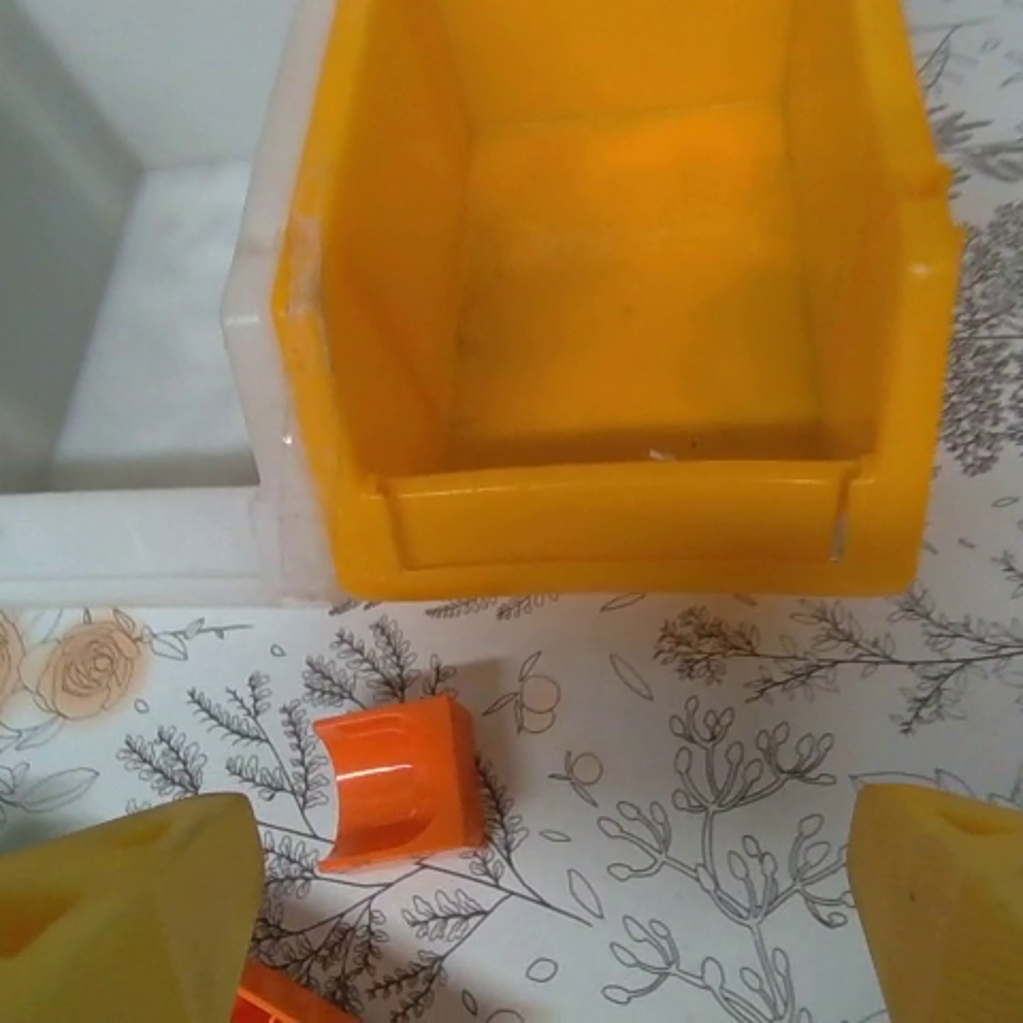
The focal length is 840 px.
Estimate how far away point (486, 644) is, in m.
0.203
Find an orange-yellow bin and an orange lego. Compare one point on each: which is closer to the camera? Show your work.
Orange-yellow bin: pixel (646, 299), depth ≈ 23.4 cm
Orange lego: pixel (408, 781), depth ≈ 17.5 cm
Compare the depths: 17.5 < 23.4
Closer: orange lego
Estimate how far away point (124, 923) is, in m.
0.066
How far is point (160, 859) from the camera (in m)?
0.074
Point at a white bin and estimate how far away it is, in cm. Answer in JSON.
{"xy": [145, 342], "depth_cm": 26.1}
